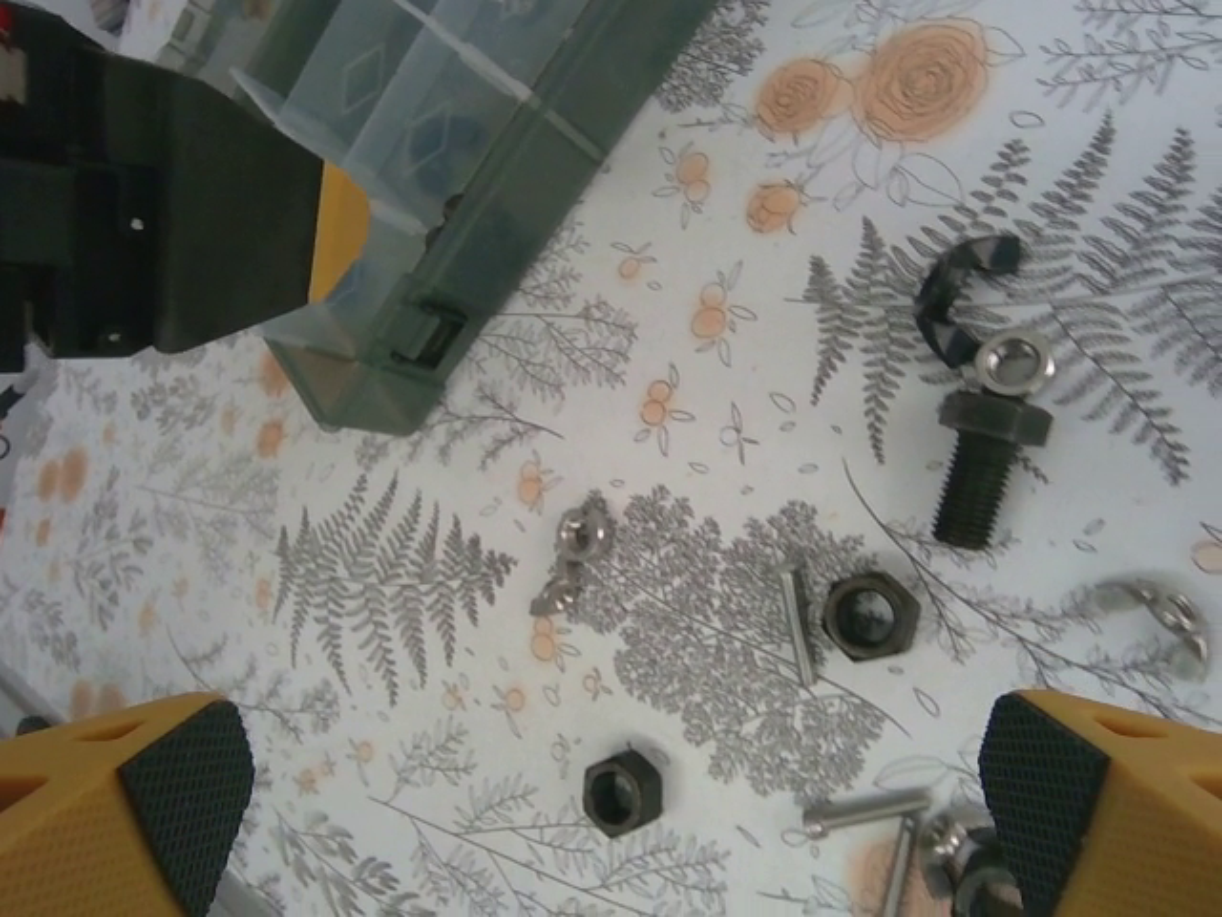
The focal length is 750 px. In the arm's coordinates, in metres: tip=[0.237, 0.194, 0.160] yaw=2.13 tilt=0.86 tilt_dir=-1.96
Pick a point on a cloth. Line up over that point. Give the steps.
Cloth: at (382, 574)
Where the gripper would land: (905, 663)
Offset right in the image ≈ -0.221 m
Offset up in the image ≈ 0.032 m
Image right, in the arm's axes = (cos(yaw), sin(yaw)) = (cos(2.13), sin(2.13)) = (-0.531, 0.848)
Image up, in the arm's axes = (-sin(yaw), cos(yaw)) = (-0.848, -0.531)
Move = offset right * image right + offset up * image up = -0.221 * (-0.531, 0.848) + 0.032 * (-0.848, -0.531) = (0.090, -0.204) m
Goal = tip + move = (0.237, 0.194) + (0.090, -0.204) = (0.327, -0.010) m
Distance to move = sqrt(0.090^2 + (-0.204)^2) = 0.223 m
Already lined up (within 0.02 m)? 0.223 >= 0.02, so no
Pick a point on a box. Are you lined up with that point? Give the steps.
Box: at (480, 211)
Where the gripper would land: (905, 663)
Offset right in the image ≈ -0.123 m
Offset up in the image ≈ 0.157 m
Image right, in the arm's axes = (cos(yaw), sin(yaw)) = (cos(2.13), sin(2.13)) = (-0.531, 0.848)
Image up, in the arm's axes = (-sin(yaw), cos(yaw)) = (-0.848, -0.531)
Move = offset right * image right + offset up * image up = -0.123 * (-0.531, 0.848) + 0.157 * (-0.848, -0.531) = (-0.068, -0.188) m
Goal = tip + move = (0.237, 0.194) + (-0.068, -0.188) = (0.169, 0.006) m
Distance to move = sqrt((-0.068)^2 + (-0.188)^2) = 0.200 m
Lined up (within 0.02 m)? 0.200 >= 0.02, so no
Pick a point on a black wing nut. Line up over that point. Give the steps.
Black wing nut: at (942, 298)
Where the gripper would land: (905, 663)
Offset right in the image ≈ 0.022 m
Offset up in the image ≈ 0.099 m
Image right, in the arm's axes = (cos(yaw), sin(yaw)) = (cos(2.13), sin(2.13)) = (-0.531, 0.848)
Image up, in the arm's axes = (-sin(yaw), cos(yaw)) = (-0.848, -0.531)
Move = offset right * image right + offset up * image up = 0.022 * (-0.531, 0.848) + 0.099 * (-0.848, -0.531) = (-0.096, -0.034) m
Goal = tip + move = (0.237, 0.194) + (-0.096, -0.034) = (0.141, 0.160) m
Distance to move = sqrt((-0.096)^2 + (-0.034)^2) = 0.102 m
Already lined up (within 0.02 m)? 0.102 >= 0.02, so no
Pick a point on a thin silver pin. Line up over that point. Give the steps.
Thin silver pin: at (799, 621)
Where the gripper would land: (905, 663)
Offset right in the image ≈ -0.028 m
Offset up in the image ≈ 0.012 m
Image right, in the arm's axes = (cos(yaw), sin(yaw)) = (cos(2.13), sin(2.13)) = (-0.531, 0.848)
Image up, in the arm's axes = (-sin(yaw), cos(yaw)) = (-0.848, -0.531)
Move = offset right * image right + offset up * image up = -0.028 * (-0.531, 0.848) + 0.012 * (-0.848, -0.531) = (0.005, -0.030) m
Goal = tip + move = (0.237, 0.194) + (0.005, -0.030) = (0.242, 0.164) m
Distance to move = sqrt(0.005^2 + (-0.030)^2) = 0.030 m
Already lined up (within 0.02 m)? 0.030 >= 0.02, so no
